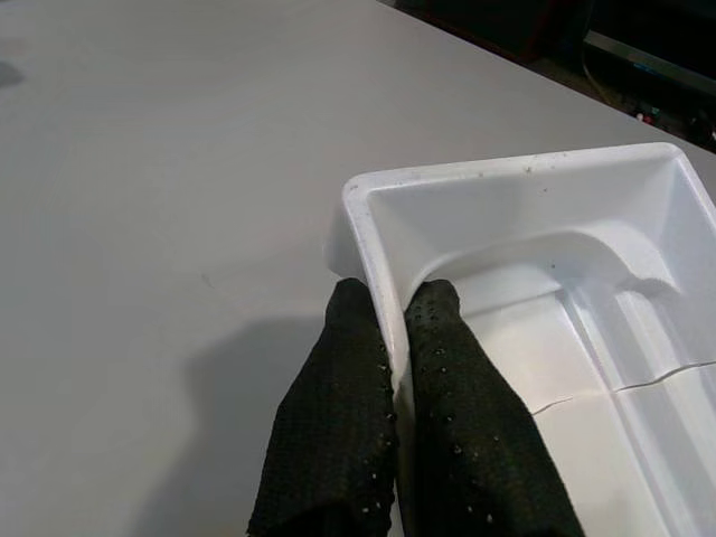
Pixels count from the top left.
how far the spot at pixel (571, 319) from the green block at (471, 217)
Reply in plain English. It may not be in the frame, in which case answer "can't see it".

can't see it

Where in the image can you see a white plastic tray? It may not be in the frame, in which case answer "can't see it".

(538, 213)

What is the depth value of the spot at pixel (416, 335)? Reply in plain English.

Depth: 7.5 centimetres.

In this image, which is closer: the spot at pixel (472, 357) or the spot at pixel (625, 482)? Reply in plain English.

The closer one is the spot at pixel (472, 357).

